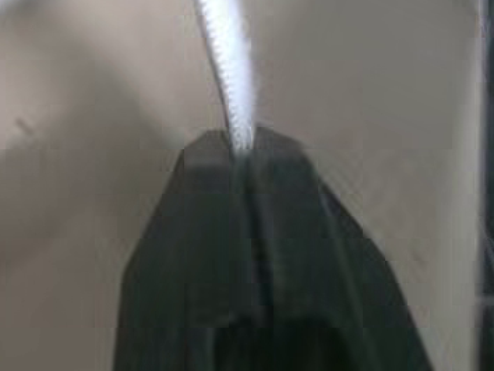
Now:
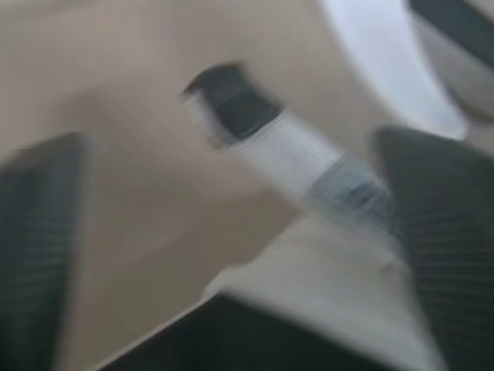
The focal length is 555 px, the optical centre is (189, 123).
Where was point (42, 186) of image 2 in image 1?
on the gripper
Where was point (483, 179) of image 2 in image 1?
on the gripper
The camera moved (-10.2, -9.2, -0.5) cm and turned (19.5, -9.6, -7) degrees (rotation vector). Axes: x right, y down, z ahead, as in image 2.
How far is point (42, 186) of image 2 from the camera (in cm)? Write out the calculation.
Match in image 1: it moves with the camera, so can't triangulate
Estimated depth ≈ 7.9 cm
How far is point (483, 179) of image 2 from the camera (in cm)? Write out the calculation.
Match in image 1: it moves with the camera, so can't triangulate
Estimated depth ≈ 7.8 cm
